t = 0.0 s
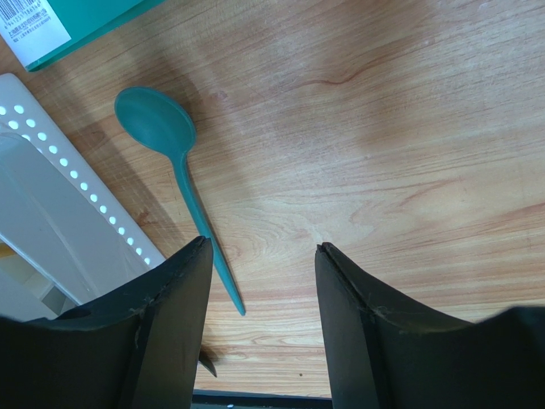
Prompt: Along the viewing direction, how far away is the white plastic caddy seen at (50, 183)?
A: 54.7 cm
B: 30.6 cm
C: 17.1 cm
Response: C: 17.1 cm

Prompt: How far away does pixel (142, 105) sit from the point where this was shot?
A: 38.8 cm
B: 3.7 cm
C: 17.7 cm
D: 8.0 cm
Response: C: 17.7 cm

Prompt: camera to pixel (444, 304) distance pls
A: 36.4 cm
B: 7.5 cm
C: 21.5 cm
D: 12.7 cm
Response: C: 21.5 cm

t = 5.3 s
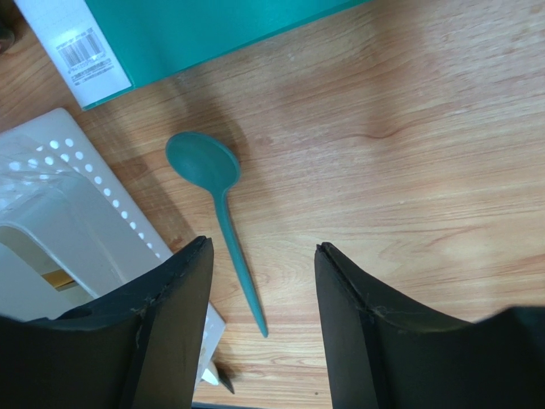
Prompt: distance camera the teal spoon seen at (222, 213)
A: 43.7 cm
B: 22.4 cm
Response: B: 22.4 cm

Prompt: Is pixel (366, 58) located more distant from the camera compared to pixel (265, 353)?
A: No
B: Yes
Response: A: No

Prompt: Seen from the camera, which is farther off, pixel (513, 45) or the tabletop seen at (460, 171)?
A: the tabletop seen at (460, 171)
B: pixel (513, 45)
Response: A: the tabletop seen at (460, 171)

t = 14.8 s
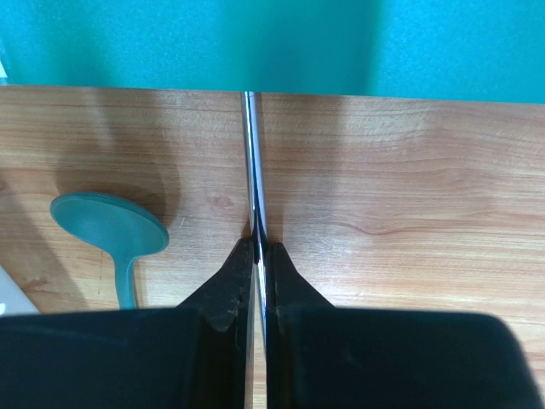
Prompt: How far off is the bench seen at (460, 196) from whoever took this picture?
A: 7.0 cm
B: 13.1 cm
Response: B: 13.1 cm

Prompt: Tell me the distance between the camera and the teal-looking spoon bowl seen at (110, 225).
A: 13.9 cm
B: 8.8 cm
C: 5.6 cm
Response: A: 13.9 cm

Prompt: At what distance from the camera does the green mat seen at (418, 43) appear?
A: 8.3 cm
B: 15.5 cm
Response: A: 8.3 cm

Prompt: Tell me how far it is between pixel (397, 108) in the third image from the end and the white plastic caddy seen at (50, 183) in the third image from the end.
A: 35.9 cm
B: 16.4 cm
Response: B: 16.4 cm

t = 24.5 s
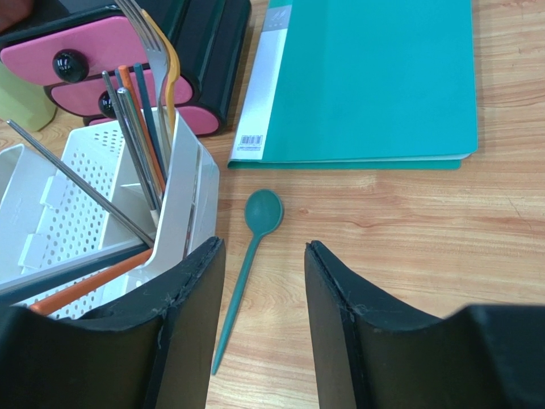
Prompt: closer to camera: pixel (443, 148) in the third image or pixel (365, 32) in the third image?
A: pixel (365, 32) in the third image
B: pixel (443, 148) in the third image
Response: A: pixel (365, 32) in the third image

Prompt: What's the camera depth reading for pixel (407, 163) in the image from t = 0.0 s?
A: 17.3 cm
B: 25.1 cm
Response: A: 17.3 cm

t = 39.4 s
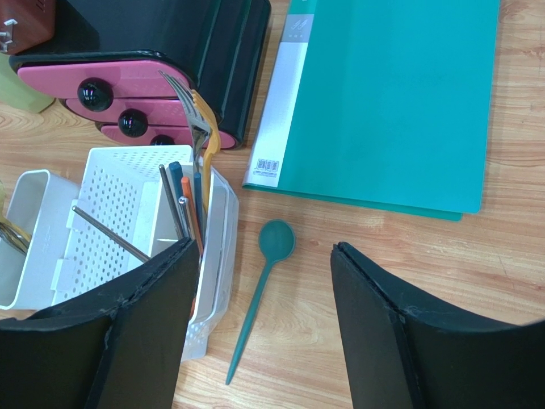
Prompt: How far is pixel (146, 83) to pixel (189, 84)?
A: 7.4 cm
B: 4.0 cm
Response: B: 4.0 cm

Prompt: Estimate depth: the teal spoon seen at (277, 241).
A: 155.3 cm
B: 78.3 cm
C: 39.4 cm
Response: C: 39.4 cm

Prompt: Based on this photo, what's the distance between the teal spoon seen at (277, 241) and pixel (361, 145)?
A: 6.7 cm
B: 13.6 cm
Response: B: 13.6 cm

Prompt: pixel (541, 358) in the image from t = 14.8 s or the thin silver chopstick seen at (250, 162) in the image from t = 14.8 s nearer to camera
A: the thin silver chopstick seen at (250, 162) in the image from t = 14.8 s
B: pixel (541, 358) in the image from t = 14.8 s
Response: A: the thin silver chopstick seen at (250, 162) in the image from t = 14.8 s

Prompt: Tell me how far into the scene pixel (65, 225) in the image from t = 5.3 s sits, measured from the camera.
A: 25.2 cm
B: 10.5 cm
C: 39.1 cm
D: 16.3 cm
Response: D: 16.3 cm

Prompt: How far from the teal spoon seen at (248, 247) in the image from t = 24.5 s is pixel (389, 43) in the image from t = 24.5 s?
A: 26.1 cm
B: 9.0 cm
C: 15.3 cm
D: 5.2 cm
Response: A: 26.1 cm

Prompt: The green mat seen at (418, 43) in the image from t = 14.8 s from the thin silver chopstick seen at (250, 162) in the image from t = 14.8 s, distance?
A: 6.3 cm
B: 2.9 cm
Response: A: 6.3 cm

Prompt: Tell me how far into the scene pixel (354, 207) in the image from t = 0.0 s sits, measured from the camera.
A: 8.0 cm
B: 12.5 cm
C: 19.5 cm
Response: C: 19.5 cm

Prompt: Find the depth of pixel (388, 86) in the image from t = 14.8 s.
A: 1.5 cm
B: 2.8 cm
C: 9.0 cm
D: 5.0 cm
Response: C: 9.0 cm

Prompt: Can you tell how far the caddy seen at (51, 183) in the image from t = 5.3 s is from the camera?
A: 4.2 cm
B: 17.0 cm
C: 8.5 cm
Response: B: 17.0 cm

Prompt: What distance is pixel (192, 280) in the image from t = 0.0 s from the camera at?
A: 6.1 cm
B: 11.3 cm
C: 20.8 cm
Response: B: 11.3 cm

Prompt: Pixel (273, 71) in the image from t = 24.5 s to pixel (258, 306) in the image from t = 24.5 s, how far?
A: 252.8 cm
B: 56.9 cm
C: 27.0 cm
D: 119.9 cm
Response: C: 27.0 cm

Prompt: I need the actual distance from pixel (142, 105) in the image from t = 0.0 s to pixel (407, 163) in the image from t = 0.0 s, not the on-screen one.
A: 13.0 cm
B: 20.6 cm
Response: A: 13.0 cm

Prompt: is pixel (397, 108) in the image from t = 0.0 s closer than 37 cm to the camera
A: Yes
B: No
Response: A: Yes

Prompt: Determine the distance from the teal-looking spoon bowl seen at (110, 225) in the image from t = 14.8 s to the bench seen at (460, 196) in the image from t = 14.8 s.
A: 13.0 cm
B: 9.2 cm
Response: A: 13.0 cm

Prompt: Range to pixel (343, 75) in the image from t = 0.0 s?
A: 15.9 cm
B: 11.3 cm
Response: A: 15.9 cm

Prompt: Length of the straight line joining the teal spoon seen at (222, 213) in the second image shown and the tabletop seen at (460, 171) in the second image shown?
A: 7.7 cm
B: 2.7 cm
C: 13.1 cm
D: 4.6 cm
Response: C: 13.1 cm

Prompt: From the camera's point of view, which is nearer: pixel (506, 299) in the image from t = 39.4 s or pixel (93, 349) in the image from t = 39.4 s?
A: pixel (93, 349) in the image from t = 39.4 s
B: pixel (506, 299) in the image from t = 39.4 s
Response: A: pixel (93, 349) in the image from t = 39.4 s

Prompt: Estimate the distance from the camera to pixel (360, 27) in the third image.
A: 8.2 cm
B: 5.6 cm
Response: A: 8.2 cm

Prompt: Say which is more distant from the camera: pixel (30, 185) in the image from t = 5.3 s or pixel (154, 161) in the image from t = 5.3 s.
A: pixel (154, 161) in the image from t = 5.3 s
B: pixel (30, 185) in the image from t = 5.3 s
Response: A: pixel (154, 161) in the image from t = 5.3 s

